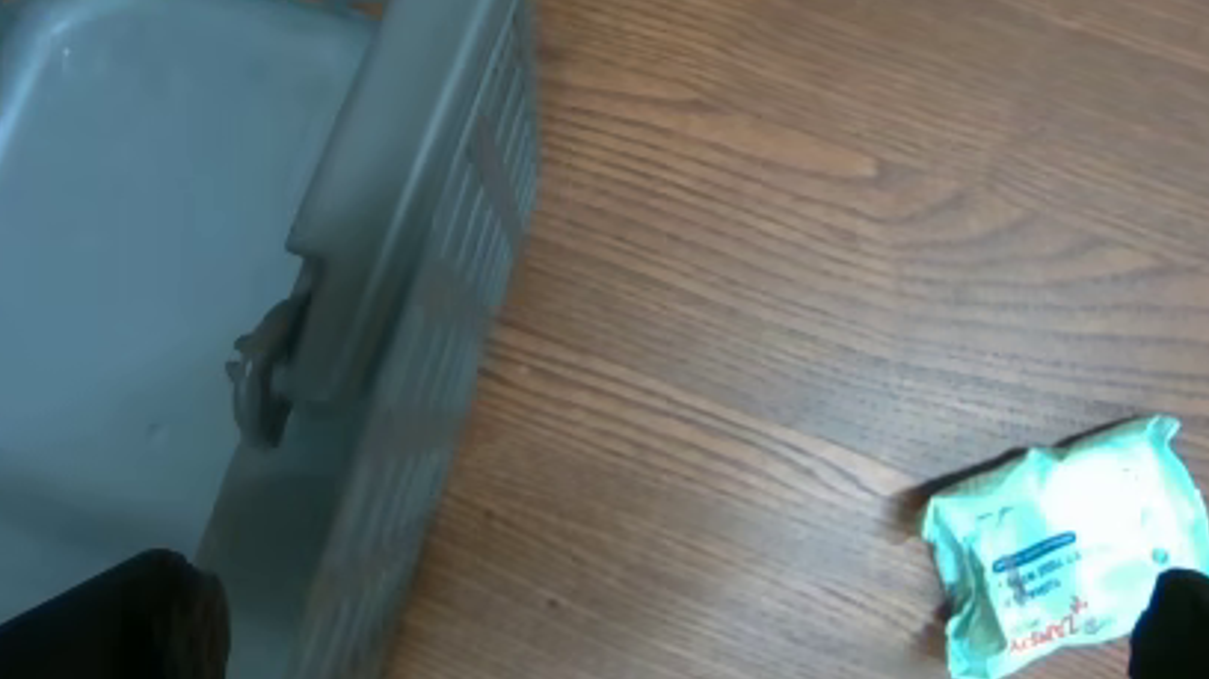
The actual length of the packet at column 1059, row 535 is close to 4.1 inches.
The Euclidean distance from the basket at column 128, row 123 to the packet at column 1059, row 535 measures 16.0 inches.
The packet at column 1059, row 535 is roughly 3.0 inches across.
